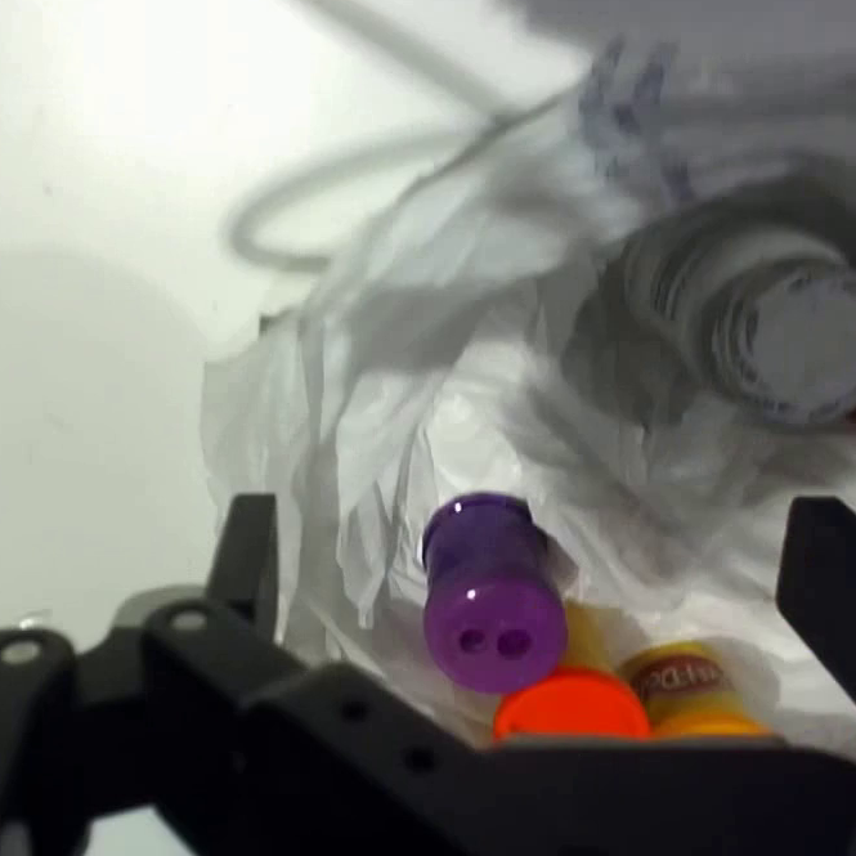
Suppose the picture is spun 180°: on which side of the white-capped bottle located at <809, 343> does the orange-lidded cup located at <572, 704> land, left or right?
(A) right
(B) left
A

If the arm slides the purple cup located at <492, 626> to the right in the image, does that move it away from or toward the white-capped bottle located at <809, 343>?
(A) away from
(B) toward
B

Which side of the purple cup located at <492, 626>, right or left from the camera's view, can a gripper come in from sideways with no risk of bumping the yellow cup located at <679, 682>?
(A) left
(B) right
A

Would the white-capped bottle located at <809, 343> need a longer hook than the yellow cup located at <679, 682> to pull it in to the camera?
(A) no
(B) yes
A

Reading the image line by line, starting at the top like a page of text, which of the orange-lidded cup located at <572, 704> or the white-capped bottle located at <809, 343> comes earlier?
(A) the orange-lidded cup
(B) the white-capped bottle
B

Which vertical line of a 3x3 composition grid lies closer to the yellow cup located at <679, 682>: right or left?
(A) left
(B) right
B

